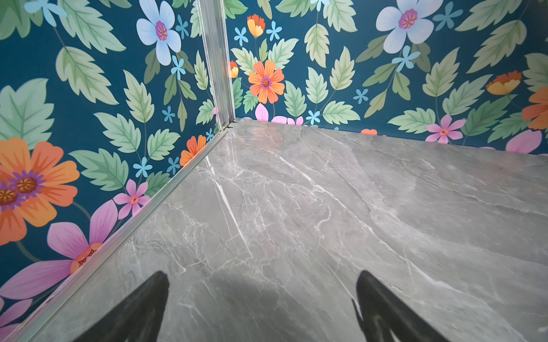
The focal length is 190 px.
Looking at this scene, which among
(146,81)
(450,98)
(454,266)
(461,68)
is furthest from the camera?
(450,98)

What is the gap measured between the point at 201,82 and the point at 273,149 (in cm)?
20.5

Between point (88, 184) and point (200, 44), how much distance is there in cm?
30.3

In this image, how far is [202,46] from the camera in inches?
15.20

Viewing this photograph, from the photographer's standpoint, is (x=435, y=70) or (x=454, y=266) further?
(x=435, y=70)

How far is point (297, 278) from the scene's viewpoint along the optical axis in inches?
7.26

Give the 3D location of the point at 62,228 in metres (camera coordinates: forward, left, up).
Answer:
(0.229, 0.244, -0.063)

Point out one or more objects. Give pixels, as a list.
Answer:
- corner rail [166,189]

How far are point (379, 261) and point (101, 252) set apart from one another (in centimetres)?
30.3

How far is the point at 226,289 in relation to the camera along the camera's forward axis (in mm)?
179

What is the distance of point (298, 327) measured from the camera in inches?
6.13

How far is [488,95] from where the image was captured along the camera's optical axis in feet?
1.05

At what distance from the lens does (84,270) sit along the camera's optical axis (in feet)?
0.66

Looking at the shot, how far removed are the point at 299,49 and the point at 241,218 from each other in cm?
33.2

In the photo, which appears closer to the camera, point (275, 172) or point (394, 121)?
point (275, 172)

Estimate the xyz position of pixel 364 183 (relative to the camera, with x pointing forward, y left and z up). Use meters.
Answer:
(0.282, -0.148, -0.016)

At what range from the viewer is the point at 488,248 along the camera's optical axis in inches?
7.90

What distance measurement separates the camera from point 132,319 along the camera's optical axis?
69mm
